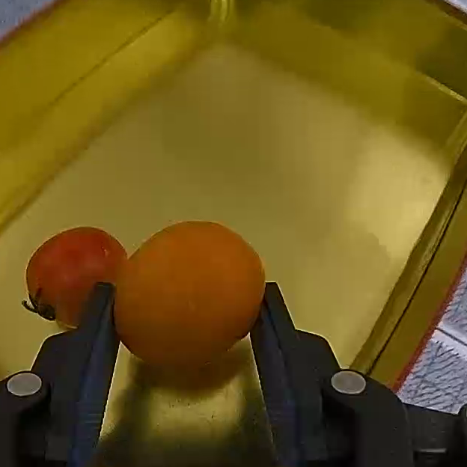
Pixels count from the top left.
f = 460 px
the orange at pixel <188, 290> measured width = 3.8 cm
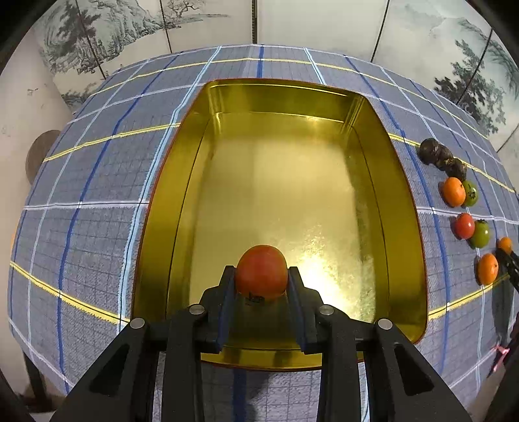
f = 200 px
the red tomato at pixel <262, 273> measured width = 3.0 cm
